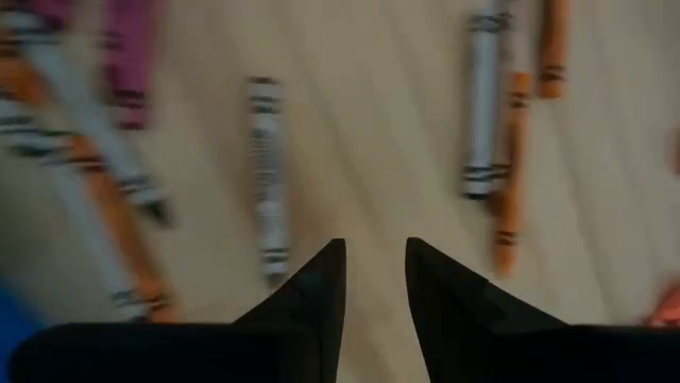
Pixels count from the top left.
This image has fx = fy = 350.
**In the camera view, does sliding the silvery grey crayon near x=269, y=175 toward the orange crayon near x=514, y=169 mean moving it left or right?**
right

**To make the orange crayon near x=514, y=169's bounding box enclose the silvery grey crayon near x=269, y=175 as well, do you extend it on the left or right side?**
left

